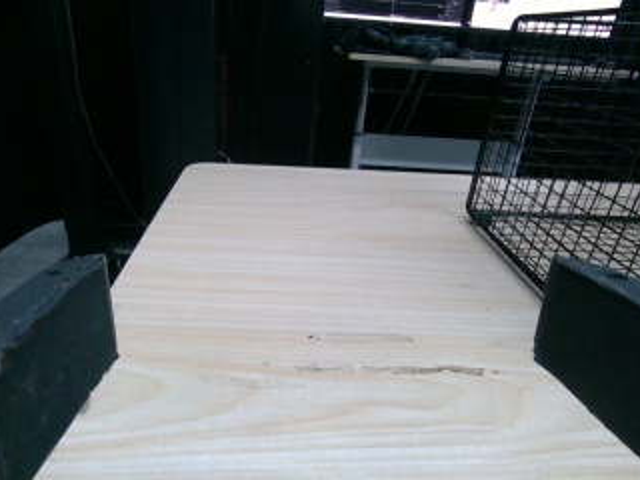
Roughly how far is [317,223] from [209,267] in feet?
0.379

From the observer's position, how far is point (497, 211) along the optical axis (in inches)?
16.50

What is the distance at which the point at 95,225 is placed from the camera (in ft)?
4.544

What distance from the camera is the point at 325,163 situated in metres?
2.102

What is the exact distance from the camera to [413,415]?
19.5 cm

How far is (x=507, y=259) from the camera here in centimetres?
34.6

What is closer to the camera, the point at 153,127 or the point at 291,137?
the point at 153,127

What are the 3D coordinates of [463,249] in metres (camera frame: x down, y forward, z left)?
(0.007, 0.357, -0.113)

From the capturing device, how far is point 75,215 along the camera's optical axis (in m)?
1.340

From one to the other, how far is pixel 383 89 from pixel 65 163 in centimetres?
138.5

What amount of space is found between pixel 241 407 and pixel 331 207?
249mm

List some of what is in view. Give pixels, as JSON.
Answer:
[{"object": "basket", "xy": [601, 129]}]

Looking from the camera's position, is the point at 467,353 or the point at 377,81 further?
the point at 377,81

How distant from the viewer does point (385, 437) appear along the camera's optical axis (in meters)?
0.183

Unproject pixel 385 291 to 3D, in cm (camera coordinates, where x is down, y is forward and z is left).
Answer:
(3.3, 28.7, -4.1)

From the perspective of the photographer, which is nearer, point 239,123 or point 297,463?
point 297,463

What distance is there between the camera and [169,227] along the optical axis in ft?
1.113

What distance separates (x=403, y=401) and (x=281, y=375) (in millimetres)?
58
